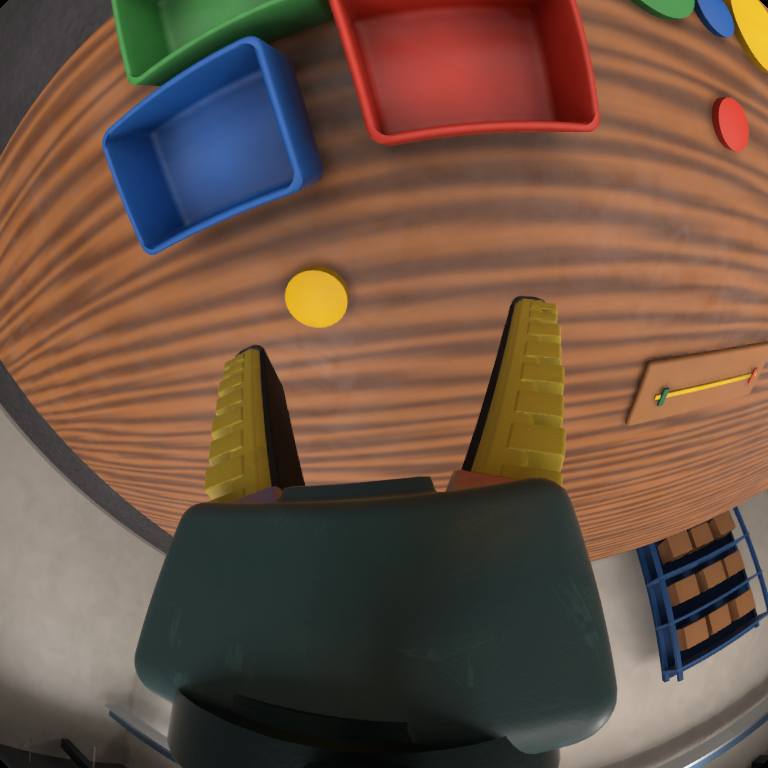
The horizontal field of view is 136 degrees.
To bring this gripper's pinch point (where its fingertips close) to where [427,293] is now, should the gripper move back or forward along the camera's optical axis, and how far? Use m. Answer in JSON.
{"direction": "forward", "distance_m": 0.053}

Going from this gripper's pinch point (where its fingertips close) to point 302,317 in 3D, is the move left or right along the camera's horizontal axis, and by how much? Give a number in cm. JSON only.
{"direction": "left", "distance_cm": 5.3}

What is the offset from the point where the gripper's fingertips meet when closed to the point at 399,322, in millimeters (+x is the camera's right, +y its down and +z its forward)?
(9, -24, 68)

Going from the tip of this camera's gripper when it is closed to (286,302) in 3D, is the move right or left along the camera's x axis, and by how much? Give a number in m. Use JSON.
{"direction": "left", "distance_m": 0.063}

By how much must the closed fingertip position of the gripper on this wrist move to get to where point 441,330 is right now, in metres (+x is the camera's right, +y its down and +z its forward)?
(0.037, -0.019, 0.070)

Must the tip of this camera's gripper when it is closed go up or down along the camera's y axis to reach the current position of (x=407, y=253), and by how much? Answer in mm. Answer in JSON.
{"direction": "up", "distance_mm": 59}

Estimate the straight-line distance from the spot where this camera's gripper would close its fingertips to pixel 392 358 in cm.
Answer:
8.8

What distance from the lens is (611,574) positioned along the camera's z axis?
2.850 metres

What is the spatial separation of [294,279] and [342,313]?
0.037m

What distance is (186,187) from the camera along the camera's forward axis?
14.4 cm

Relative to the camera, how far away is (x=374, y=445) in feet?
0.964

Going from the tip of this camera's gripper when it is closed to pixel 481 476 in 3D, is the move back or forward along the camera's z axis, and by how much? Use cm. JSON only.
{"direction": "back", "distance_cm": 8.0}

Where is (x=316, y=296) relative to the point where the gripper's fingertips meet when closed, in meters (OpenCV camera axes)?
(-0.042, -0.036, 0.048)

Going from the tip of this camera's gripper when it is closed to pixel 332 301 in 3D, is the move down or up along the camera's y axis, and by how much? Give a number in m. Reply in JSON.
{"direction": "up", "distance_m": 0.034}

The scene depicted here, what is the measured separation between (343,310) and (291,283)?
3.6cm

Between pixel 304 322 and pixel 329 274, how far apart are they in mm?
38

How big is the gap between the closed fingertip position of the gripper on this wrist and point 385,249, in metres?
0.071

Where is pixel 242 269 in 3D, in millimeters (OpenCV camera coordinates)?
(-91, -74, 186)

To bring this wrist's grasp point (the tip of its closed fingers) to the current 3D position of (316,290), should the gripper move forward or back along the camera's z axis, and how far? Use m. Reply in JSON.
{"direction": "forward", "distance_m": 0.045}

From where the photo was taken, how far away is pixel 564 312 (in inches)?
7.58
